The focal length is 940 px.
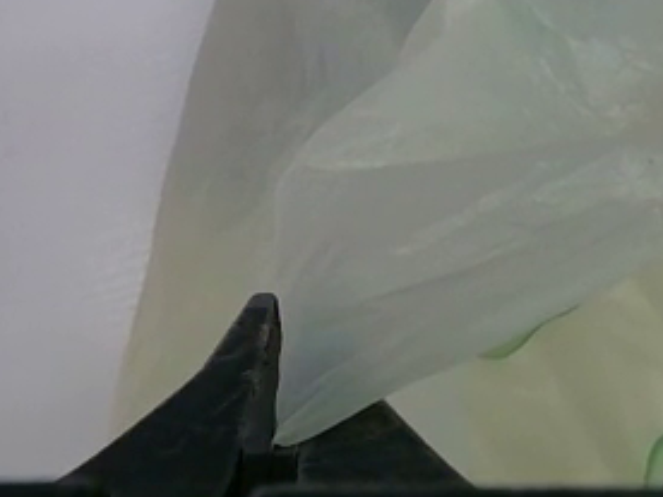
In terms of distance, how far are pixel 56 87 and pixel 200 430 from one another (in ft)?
1.088

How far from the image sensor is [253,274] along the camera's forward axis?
372 millimetres

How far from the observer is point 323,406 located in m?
0.099

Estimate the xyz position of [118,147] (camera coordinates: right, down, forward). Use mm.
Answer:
(-89, -42, 391)

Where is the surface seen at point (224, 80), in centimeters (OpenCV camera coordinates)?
(-4.4, -6.9, 38.3)

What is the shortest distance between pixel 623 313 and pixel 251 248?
143mm

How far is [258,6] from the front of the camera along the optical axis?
38.1 centimetres

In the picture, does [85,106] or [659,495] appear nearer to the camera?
[659,495]

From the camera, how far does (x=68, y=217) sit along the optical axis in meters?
0.393

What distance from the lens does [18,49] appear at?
0.399 m

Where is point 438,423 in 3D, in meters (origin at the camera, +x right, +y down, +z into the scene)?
(0.040, 0.065, 0.354)

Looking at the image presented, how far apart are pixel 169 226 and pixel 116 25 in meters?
0.089

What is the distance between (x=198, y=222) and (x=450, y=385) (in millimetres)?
120

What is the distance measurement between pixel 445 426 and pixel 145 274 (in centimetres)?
13.5

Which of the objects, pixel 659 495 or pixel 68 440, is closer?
pixel 659 495

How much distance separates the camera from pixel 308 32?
1.221ft

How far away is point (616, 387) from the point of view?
13.71 inches

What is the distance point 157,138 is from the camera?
0.389m

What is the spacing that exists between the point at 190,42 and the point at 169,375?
0.138 meters

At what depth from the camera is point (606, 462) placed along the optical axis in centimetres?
35.0
